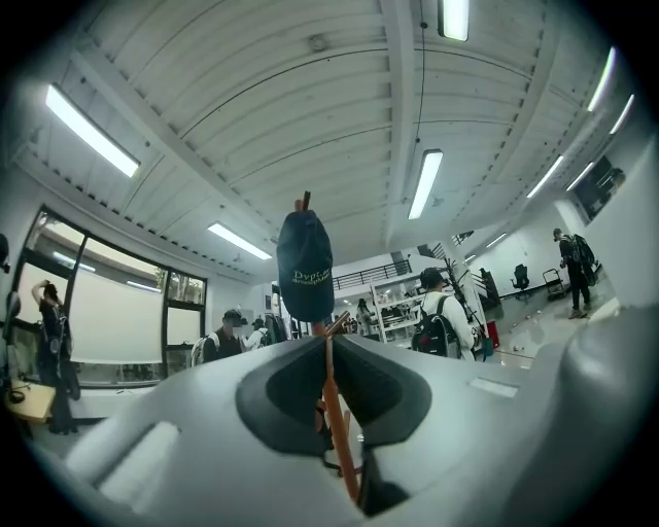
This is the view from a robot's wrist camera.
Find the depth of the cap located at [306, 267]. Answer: The depth is 29cm.
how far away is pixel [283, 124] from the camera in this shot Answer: That's 104cm.
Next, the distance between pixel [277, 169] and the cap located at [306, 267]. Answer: Roughly 161cm in a straight line.
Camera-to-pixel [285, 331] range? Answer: The depth is 435cm.
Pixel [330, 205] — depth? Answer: It's 215cm away.
